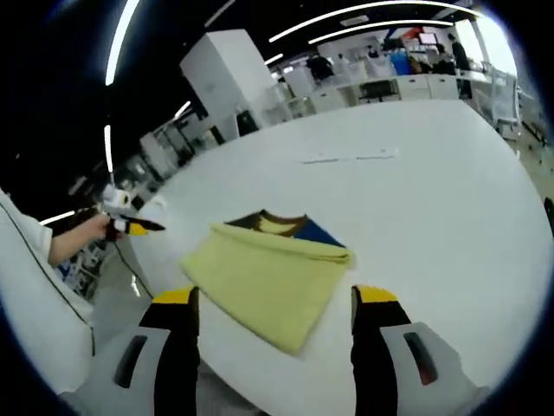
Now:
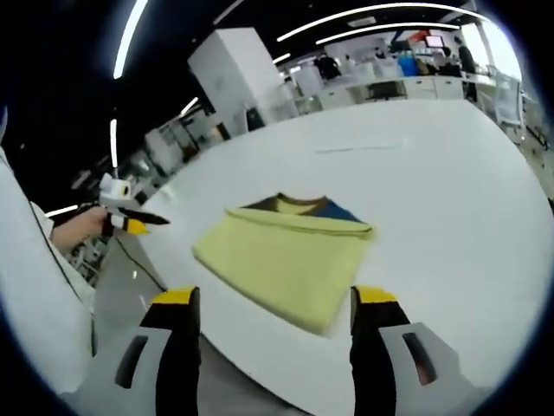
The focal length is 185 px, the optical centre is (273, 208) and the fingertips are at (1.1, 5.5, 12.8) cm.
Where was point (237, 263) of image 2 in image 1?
[222, 282]
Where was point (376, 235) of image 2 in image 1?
[353, 259]
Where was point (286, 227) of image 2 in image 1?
[267, 248]
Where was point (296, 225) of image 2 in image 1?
[276, 247]
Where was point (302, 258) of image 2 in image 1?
[280, 282]
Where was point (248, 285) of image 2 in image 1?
[230, 305]
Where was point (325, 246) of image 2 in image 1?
[302, 270]
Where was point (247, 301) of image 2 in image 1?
[229, 319]
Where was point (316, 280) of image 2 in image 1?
[291, 304]
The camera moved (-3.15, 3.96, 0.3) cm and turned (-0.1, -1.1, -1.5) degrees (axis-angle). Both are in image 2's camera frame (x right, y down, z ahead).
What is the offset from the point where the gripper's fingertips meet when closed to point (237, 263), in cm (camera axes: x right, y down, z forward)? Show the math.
Match in image 1: (222, 282)
Lens distortion: too large to triangulate
Depth by eye ≈ 32.8 cm
Right of the camera ≈ -6.7 cm
Down from the camera ≈ 10.1 cm
From the fingertips = (right, down, depth) − fingertips = (-6.7, 10.1, 32.8) − (1.1, 5.5, 12.8) = (-7.8, 4.6, 20.0) cm
If I closed now, would that point be between the fingertips? no
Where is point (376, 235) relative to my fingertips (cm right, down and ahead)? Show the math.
Match in image 1: (353, 259)
Lens distortion: too large to triangulate
Depth by eye ≈ 24.9 cm
Right of the camera ≈ 15.7 cm
Down from the camera ≈ 4.1 cm
From the fingertips = (right, down, depth) − fingertips = (15.7, 4.1, 24.9) − (1.1, 5.5, 12.8) = (14.6, -1.4, 12.1) cm
If I closed now, would that point be between the fingertips? no
